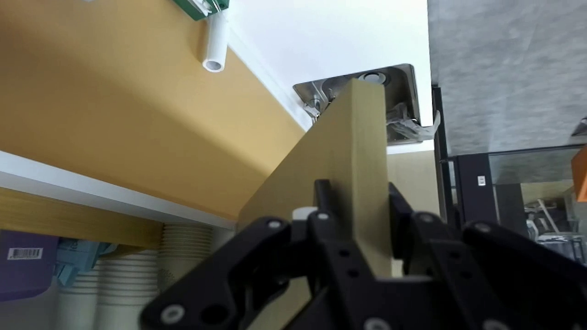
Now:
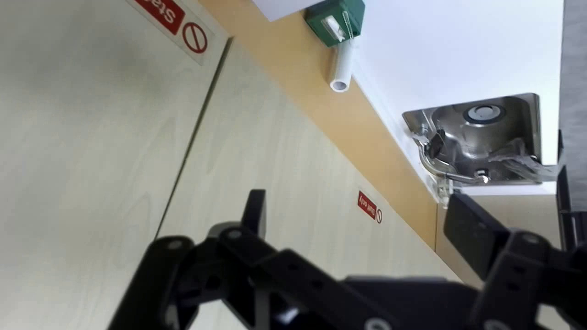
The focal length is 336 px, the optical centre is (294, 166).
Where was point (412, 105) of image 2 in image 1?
[301, 78]
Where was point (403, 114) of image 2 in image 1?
[294, 87]
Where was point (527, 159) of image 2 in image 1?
[409, 122]
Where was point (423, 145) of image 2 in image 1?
[315, 117]
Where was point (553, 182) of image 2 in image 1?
[431, 140]
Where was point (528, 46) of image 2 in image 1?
[399, 19]
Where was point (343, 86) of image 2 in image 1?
[217, 66]
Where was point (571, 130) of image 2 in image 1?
[449, 87]
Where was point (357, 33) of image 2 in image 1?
[225, 5]
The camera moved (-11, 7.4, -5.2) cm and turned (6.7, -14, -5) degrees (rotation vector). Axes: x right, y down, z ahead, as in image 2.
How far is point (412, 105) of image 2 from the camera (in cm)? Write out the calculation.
Same point in image 1: (301, 78)
Lens distortion: small
Corrected for the turn = (301, 78) rotated by (-6.7, 14, 5) degrees = (390, 121)
Shift in x = 390 - 412 = -22 px
Pixels from centre = 390 - 294 = 96 px
Depth = (focal length · move right - pixels from centre · move ahead) / shift = (336 · (-11) - 96 · (-5.2)) / (-22) = (-3696 - (-499.2)) / (-22) = -3196.8 / (-22) = 145.3 cm
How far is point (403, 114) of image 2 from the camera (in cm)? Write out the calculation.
Same point in image 1: (294, 87)
Lens distortion: small
Corrected for the turn = (294, 87) rotated by (-6.7, 14, 5) degrees = (382, 130)
Shift in x = 382 - 403 = -21 px
Pixels from centre = 382 - 294 = 88 px
Depth = (focal length · move right - pixels from centre · move ahead) / shift = (336 · (-11) - 88 · (-5.2)) / (-21) = (-3696 - (-457.6)) / (-21) = -3238.4 / (-21) = 154.2 cm
